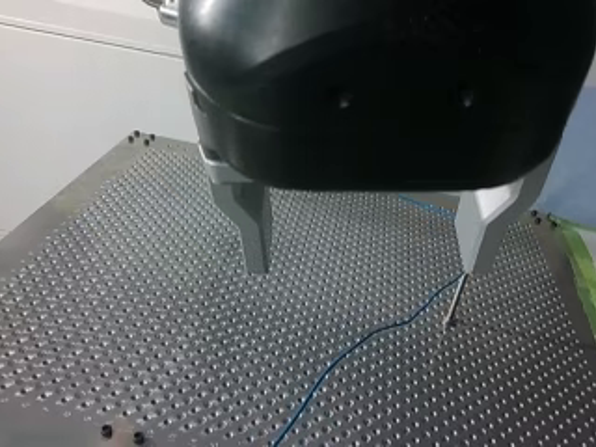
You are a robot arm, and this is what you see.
Q1. What distance is the surface at (138, 110) from the camera at? Roughly is fine.
A1. 160 cm

Q2. How far does the surface at (138, 110) sit from the surface at (541, 388)? Roughly is fine.
A2. 130 cm

Q3. I need to know: is the surface at (541, 388) nearer the camera than the surface at (148, 60) is? Answer yes or no.
A3. yes

Q4. Is the surface at (64, 382) or is the surface at (166, 328) the farther one from the camera?
A4. the surface at (166, 328)

Q5. Depth to the surface at (215, 388), please. Roughly is fine.
A5. 58 cm

Q6. Depth of the surface at (136, 356) from the viewer? Roughly is fine.
A6. 61 cm

